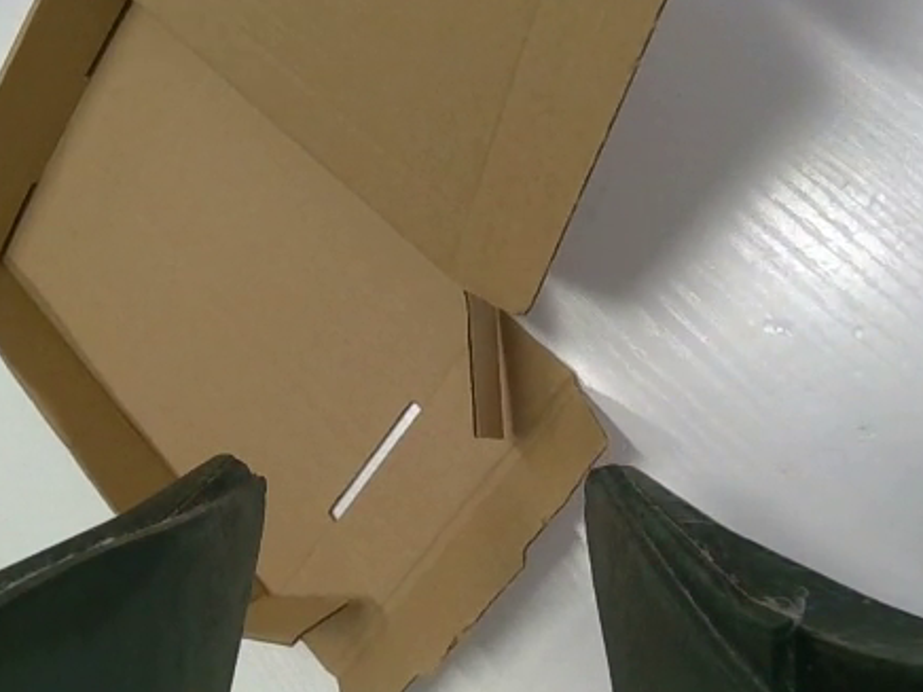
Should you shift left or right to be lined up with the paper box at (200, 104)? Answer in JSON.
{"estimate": "left"}
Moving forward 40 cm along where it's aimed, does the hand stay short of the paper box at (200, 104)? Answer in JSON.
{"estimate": false}
